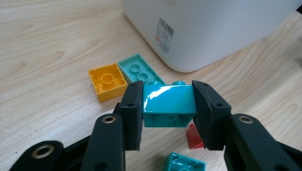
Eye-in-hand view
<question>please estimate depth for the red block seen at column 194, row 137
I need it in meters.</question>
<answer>0.157 meters</answer>
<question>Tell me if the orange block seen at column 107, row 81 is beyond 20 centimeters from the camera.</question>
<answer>no</answer>
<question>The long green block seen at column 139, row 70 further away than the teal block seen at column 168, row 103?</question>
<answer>yes</answer>
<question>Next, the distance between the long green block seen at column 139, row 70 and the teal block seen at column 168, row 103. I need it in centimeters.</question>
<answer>10.4 centimeters</answer>
